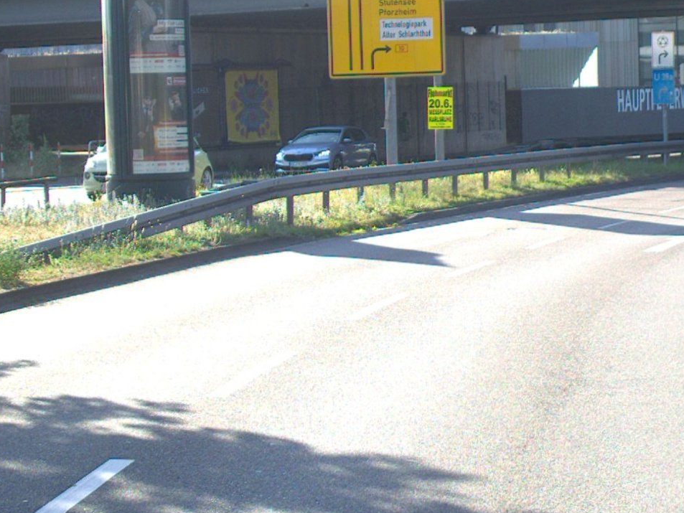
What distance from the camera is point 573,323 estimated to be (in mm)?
20961

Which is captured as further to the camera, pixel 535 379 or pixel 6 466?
pixel 535 379

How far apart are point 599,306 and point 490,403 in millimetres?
8228

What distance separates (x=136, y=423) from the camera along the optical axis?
13779 millimetres

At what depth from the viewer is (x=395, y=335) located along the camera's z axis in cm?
1970

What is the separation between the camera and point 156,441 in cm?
1306

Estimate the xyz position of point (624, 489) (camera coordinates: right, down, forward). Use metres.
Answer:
(1.31, 1.08, 11.43)

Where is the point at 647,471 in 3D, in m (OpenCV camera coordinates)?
(1.50, 1.05, 12.08)

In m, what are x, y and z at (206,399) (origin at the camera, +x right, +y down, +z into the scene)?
(-0.83, 0.86, 15.05)

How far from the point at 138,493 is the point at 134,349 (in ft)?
23.9

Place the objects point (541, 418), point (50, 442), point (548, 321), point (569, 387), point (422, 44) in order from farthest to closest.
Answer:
point (422, 44)
point (548, 321)
point (569, 387)
point (541, 418)
point (50, 442)

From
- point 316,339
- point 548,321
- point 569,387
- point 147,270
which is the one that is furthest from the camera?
point 147,270

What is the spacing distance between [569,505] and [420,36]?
3943 centimetres

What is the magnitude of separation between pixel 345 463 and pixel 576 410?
9.46 ft

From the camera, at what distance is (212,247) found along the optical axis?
1151 inches

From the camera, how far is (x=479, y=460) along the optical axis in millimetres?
12320

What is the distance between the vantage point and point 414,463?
12.2m

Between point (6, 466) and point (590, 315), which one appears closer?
point (6, 466)

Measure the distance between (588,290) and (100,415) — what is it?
11584 millimetres

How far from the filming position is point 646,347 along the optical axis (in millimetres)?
18808

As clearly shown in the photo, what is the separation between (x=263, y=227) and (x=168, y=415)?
60.4 feet

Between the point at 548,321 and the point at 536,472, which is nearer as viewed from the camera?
the point at 536,472

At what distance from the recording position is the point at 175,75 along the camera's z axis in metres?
41.9
